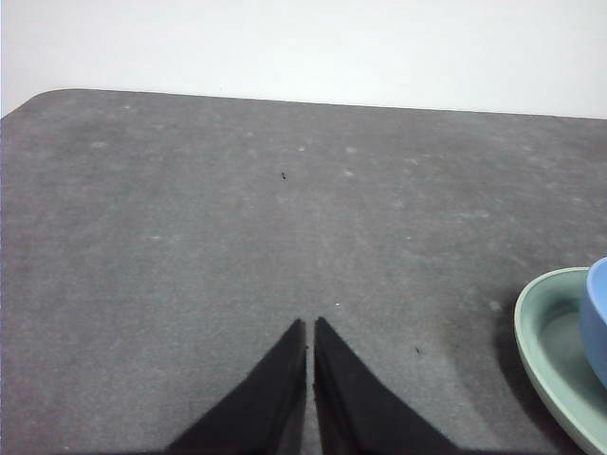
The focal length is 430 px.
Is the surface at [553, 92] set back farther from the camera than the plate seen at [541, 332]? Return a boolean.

True

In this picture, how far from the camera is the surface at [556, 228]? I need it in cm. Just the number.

43.7

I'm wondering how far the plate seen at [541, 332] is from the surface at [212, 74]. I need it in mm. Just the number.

592

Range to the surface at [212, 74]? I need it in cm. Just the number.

68.8

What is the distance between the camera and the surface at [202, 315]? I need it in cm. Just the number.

28.9

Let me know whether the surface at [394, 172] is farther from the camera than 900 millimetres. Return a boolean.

False

